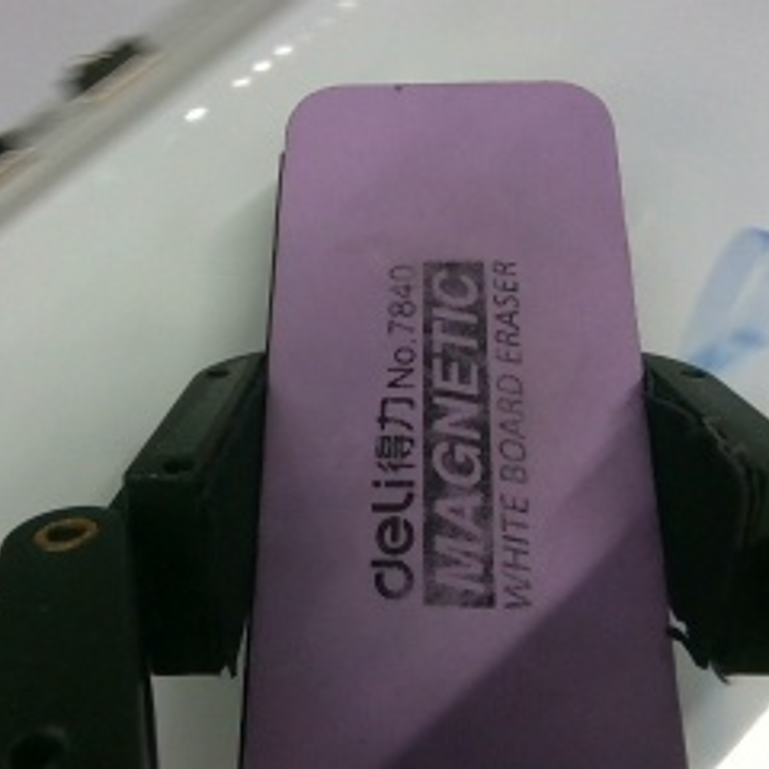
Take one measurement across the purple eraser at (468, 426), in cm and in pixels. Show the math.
Real size ≈ 4.5 cm
Endpoints: (267, 426), (645, 426)
Size in the image = 645 - 267 = 378 px
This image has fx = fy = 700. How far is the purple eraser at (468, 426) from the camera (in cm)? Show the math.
Depth = focal length × real size / size in the image = 700 × 4.5 / 378 = 8.3 cm
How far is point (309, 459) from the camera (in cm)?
8.3
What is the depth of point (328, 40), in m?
0.151
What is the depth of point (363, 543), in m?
0.080
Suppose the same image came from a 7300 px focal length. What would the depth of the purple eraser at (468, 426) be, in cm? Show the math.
Depth = focal length × real size / size in the image = 7300 × 4.5 / 378 = 86.9 cm
